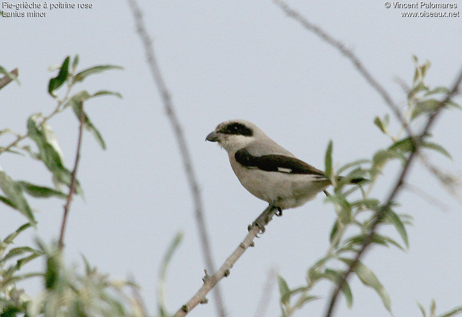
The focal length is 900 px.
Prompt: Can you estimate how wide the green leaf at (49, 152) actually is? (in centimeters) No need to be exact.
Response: 2 cm

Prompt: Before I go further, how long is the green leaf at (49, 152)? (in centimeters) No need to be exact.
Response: 8 cm

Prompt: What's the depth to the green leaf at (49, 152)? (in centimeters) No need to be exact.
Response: 79 cm

